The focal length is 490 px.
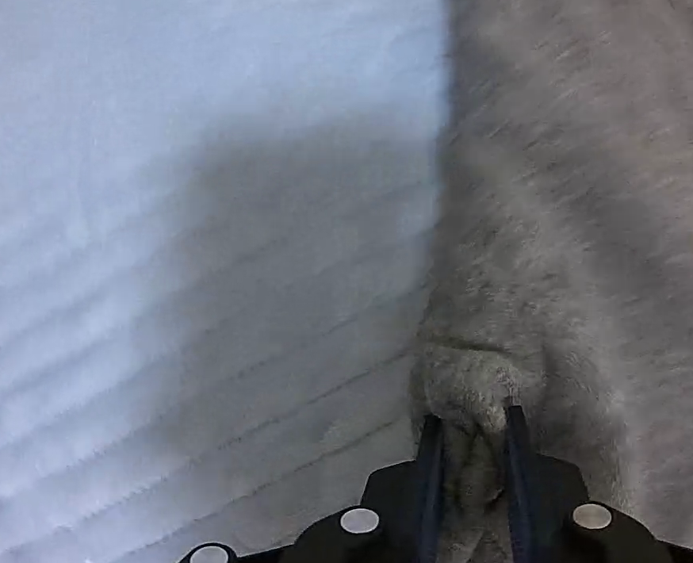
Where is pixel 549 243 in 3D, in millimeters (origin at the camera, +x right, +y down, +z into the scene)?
(54, -11, 123)

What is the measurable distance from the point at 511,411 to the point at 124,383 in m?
0.094

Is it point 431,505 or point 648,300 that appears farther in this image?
point 648,300

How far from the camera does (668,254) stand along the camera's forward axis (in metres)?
0.125

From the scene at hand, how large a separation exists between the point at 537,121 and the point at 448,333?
0.075 meters

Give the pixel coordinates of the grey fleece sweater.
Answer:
[656, 202]

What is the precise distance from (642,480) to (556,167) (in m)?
0.096

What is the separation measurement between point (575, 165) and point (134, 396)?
0.139 metres

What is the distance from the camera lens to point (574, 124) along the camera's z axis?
0.137m

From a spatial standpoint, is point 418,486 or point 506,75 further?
point 506,75

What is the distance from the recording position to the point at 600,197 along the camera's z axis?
0.424 ft

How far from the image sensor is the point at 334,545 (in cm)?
6.9

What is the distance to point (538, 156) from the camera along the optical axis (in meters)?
0.134

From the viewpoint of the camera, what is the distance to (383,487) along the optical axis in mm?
85

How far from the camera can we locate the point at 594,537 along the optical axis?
6.0cm

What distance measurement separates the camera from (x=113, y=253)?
122 mm

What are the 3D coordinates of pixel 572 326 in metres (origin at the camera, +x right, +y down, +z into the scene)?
(0.056, 0.011, 0.113)
